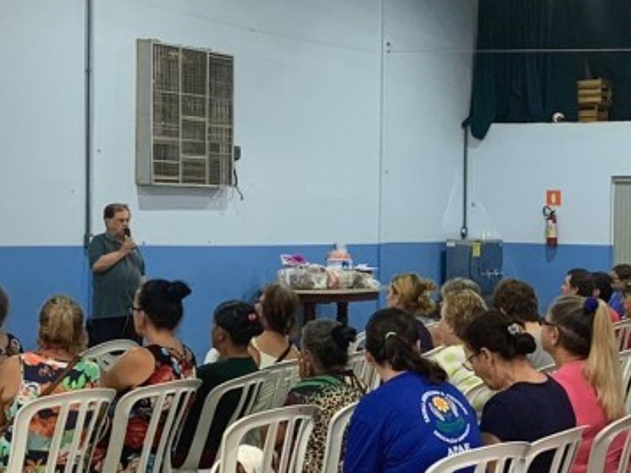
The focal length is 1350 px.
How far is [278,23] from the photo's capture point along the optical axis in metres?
12.7

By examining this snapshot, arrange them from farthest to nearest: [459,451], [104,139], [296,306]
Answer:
[104,139]
[296,306]
[459,451]

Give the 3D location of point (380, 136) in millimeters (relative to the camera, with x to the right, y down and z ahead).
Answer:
(684, -1049, 14101)

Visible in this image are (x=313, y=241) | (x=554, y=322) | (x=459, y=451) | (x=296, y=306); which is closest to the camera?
(x=459, y=451)

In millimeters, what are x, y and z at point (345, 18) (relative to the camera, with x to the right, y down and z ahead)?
(303, -2175, 13482)

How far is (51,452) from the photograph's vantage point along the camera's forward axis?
4.44 metres

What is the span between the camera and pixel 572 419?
3877 millimetres

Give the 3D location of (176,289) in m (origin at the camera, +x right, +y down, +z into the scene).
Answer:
(-0.50, 0.19, 4.96)

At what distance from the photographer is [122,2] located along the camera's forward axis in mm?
11084

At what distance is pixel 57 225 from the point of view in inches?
417

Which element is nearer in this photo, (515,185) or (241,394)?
(241,394)

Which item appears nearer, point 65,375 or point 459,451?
point 459,451

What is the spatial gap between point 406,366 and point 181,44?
8.36 metres

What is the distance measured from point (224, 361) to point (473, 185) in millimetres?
10688

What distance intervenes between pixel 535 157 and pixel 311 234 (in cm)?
317

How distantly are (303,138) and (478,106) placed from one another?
3065 millimetres

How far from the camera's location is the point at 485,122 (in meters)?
15.3

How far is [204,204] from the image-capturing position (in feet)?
39.2

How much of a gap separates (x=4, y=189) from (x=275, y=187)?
3.17 meters

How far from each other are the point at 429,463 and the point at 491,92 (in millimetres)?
12146

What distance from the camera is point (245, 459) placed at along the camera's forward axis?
4165 millimetres

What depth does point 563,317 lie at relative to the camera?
4.29 meters

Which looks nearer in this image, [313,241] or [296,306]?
[296,306]
